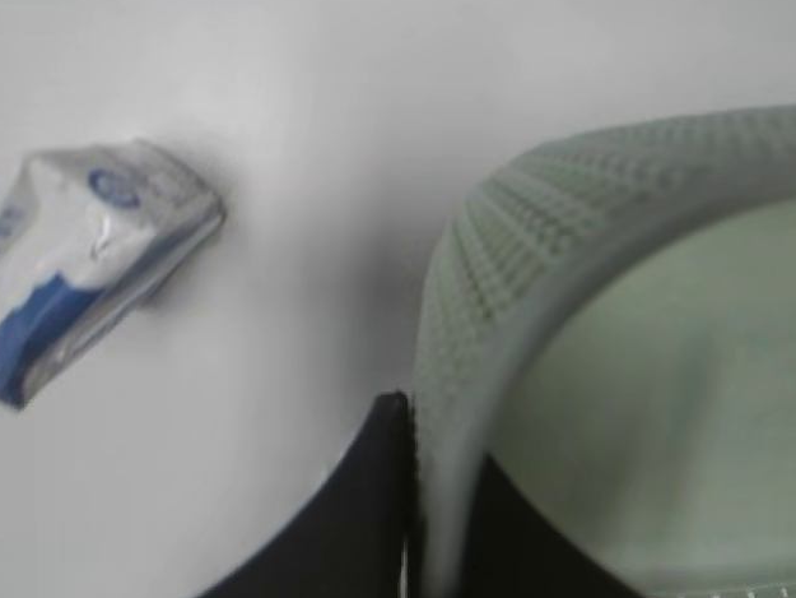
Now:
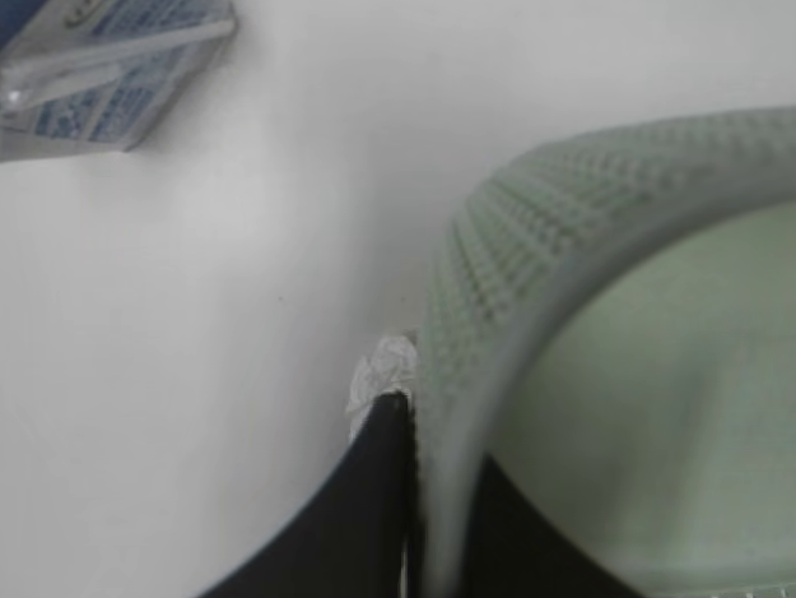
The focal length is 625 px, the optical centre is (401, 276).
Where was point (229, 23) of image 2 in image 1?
[218, 217]
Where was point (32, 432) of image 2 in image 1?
[57, 533]
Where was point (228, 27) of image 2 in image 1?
[217, 220]
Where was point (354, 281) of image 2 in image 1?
[320, 406]
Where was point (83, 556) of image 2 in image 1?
out of view
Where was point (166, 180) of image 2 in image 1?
[166, 333]
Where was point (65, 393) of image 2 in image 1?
[83, 501]
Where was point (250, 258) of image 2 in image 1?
[234, 390]
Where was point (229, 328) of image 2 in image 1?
[217, 446]
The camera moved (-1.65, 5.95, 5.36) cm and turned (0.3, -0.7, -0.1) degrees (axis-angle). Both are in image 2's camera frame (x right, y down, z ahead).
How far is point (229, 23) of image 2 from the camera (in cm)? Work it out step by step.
Same point in image 1: (218, 217)
Lens distortion: small
Corrected for the turn = (218, 217) rotated by (-0.3, 0.7, 0.1) degrees = (226, 220)
Disparity in y = 220 - 23 = 197 px
Pixels from centre = 220 - 276 = -56 px
Depth = (focal length · move down - pixels from centre · move ahead) / disparity = (625 · 5.95 - (-56) · 5.36) / 197 = (3718.75 - (-300.16)) / 197 = 4018.91 / 197 = 20.4 cm
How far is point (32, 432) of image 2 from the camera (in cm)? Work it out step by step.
Same point in image 1: (57, 533)
Lens distortion: small
Corrected for the turn = (57, 533) rotated by (-0.3, 0.7, 0.1) degrees = (66, 535)
Disparity in y = 535 - 432 = 103 px
Pixels from centre = 535 - 276 = 259 px
Depth = (focal length · move down - pixels from centre · move ahead) / disparity = (625 · 5.95 - 259 · 5.36) / 103 = (3718.75 - 1388.24) / 103 = 2330.51 / 103 = 22.6 cm
